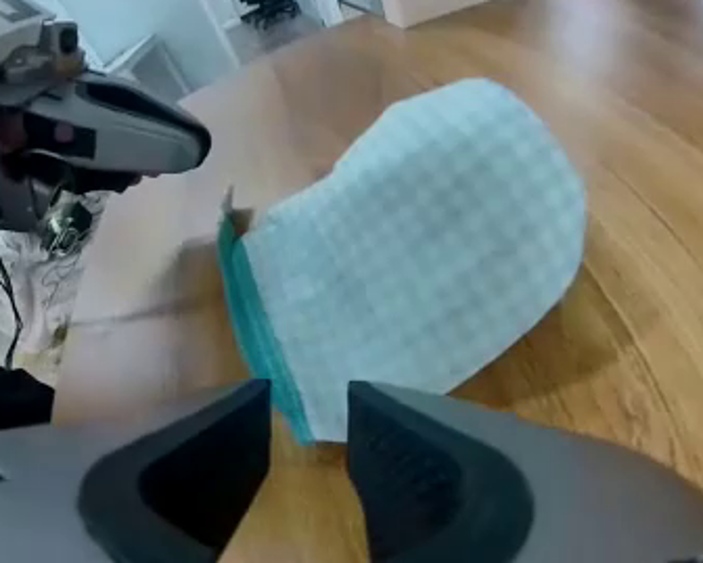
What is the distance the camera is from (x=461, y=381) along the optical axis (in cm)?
13.0

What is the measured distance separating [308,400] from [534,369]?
0.106m

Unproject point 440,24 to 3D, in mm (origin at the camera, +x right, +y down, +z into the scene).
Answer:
(125, -322, 319)

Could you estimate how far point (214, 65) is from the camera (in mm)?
2221

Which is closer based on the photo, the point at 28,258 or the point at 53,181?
the point at 53,181

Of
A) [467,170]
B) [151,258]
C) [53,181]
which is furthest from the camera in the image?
[151,258]

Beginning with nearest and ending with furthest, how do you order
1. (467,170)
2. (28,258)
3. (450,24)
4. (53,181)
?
(467,170), (53,181), (450,24), (28,258)

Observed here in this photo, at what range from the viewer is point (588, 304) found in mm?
142

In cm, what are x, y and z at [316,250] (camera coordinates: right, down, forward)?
(-1.9, -1.7, 17.3)

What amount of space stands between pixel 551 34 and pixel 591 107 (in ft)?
0.484

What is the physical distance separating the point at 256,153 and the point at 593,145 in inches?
11.00

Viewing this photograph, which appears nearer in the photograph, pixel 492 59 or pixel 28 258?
pixel 492 59

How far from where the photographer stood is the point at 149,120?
0.143m

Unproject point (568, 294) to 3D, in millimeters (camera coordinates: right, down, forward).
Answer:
(109, 9, 147)

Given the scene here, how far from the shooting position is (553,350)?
138 millimetres

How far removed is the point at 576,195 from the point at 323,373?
135mm

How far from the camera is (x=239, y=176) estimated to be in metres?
0.264

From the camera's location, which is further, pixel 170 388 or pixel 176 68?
pixel 176 68

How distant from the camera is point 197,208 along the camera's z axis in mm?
258

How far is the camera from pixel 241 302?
18.8 centimetres

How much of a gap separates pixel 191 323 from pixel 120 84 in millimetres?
172

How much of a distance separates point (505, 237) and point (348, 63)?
322 mm

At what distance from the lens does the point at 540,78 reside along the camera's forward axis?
0.738 feet
